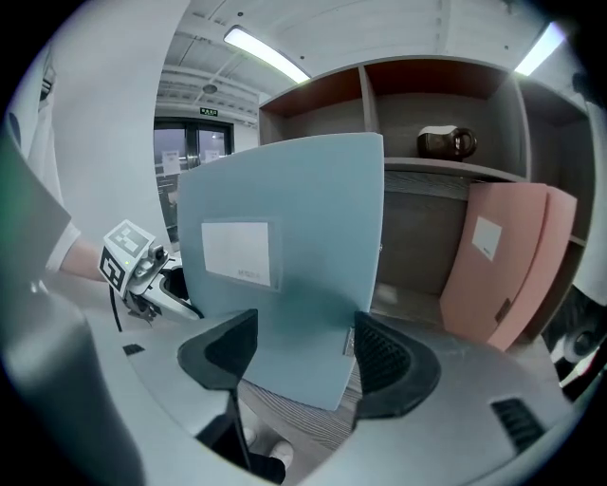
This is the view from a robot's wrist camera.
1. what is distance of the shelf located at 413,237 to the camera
Somewhere near 334 millimeters.
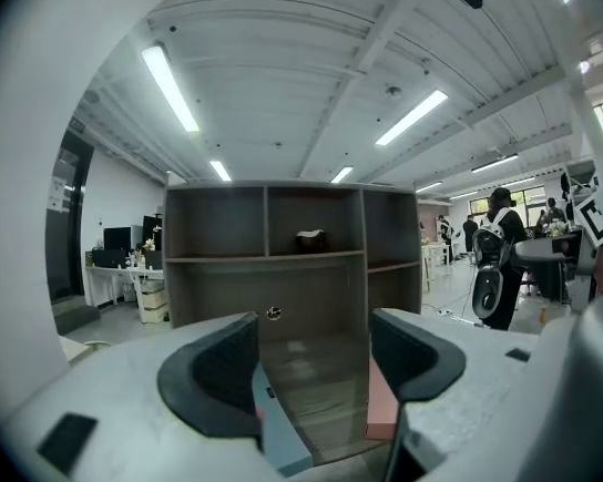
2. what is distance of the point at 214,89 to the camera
Somewhere near 1547 millimeters.
